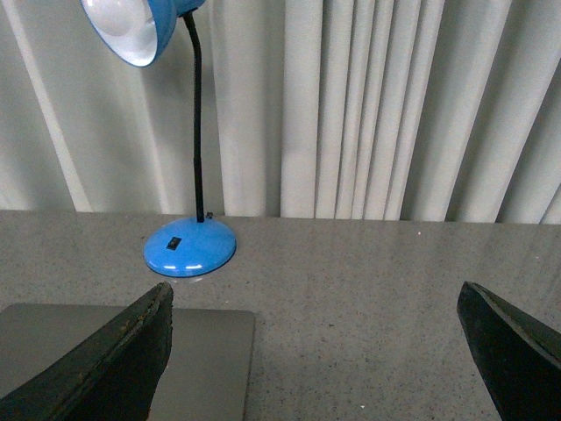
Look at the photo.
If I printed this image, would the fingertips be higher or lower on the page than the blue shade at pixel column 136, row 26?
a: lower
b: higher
a
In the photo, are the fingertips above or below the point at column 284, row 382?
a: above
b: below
a
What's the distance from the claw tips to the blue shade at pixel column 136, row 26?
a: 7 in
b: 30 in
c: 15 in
c
